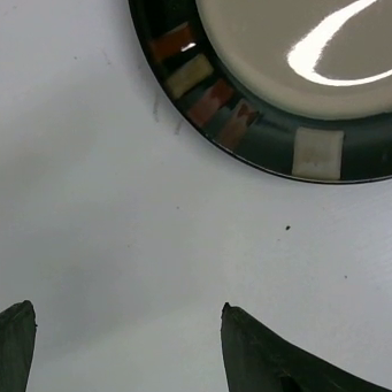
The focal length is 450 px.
The straight-line distance between the gripper tips and the brown-rimmed plate at [270, 39] is 17.3cm.
